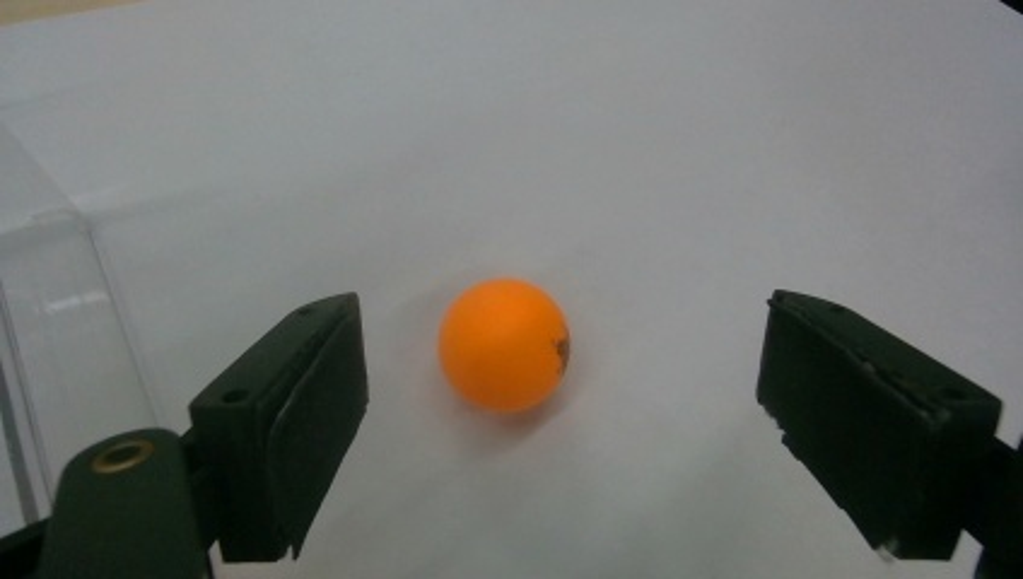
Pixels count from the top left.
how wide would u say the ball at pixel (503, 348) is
3.7 centimetres

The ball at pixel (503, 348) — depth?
14.4 centimetres

